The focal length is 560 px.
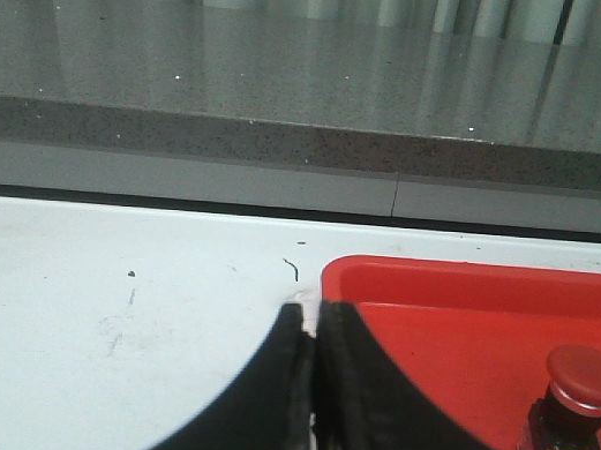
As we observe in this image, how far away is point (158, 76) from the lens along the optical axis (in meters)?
0.60

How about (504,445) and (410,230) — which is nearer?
(504,445)

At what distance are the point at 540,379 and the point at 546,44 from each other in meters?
0.92

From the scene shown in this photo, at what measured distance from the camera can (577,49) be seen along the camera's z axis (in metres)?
1.10

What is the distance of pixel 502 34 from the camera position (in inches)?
45.05

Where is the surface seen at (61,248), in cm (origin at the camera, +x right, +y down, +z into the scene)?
(-19.3, 1.9, 46.9)

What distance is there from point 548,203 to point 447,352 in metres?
0.24

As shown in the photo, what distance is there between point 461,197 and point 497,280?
5.37 inches

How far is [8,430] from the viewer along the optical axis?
12.06 inches

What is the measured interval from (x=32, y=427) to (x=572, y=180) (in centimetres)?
47.9

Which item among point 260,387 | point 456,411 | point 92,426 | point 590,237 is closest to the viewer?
point 260,387

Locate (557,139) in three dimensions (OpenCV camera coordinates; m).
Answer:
(0.250, -0.084, 0.543)

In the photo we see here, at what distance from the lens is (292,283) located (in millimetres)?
453

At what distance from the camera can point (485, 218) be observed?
1.837 ft

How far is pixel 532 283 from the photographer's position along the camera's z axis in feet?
1.41

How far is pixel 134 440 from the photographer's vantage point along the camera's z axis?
0.31 metres

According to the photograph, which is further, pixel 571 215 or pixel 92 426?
pixel 571 215

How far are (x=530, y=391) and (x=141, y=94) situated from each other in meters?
0.41

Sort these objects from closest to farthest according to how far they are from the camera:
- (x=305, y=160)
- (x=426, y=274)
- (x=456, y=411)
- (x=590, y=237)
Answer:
(x=456, y=411), (x=426, y=274), (x=305, y=160), (x=590, y=237)

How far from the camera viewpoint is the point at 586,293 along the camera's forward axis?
43.3 cm

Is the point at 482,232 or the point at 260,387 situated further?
the point at 482,232

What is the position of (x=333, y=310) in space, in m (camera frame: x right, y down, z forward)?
(0.007, 0.017, 0.114)

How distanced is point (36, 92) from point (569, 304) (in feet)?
1.58
